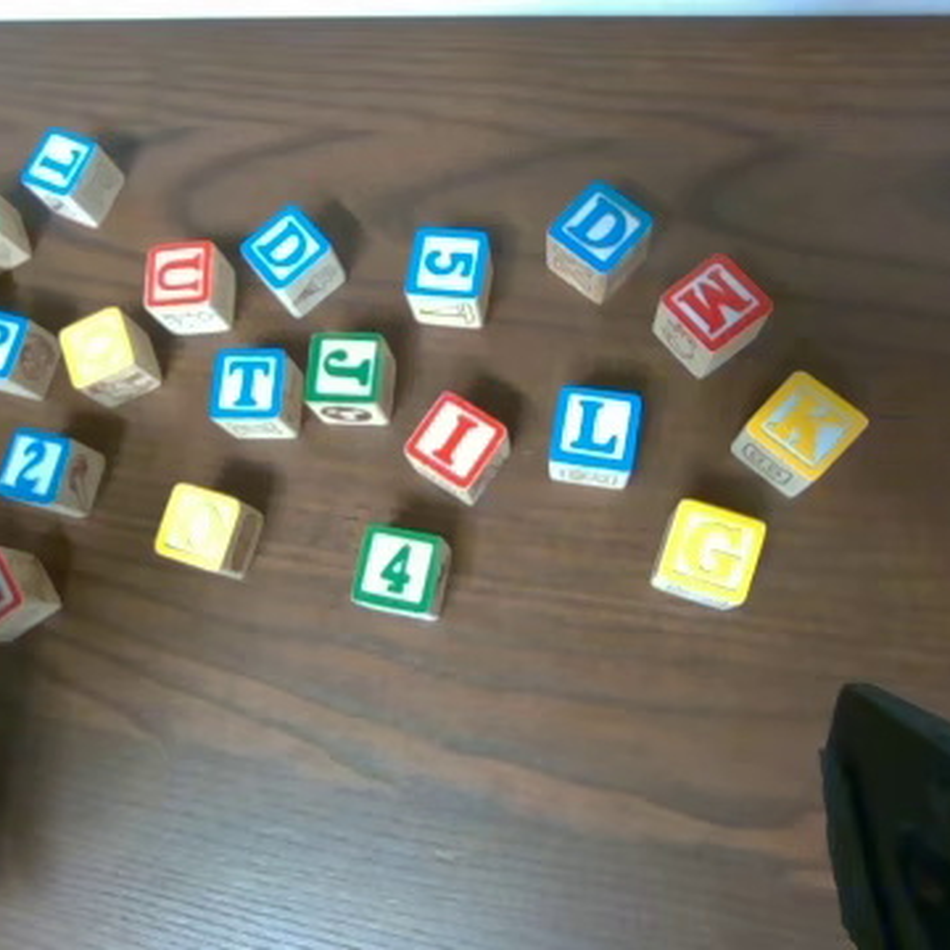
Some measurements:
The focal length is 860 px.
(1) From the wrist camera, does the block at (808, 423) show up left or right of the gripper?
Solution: Right
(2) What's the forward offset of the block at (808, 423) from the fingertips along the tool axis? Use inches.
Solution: 8.3 inches
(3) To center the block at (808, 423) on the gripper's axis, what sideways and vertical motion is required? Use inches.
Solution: Right 6.1 inches; down 1.5 inches
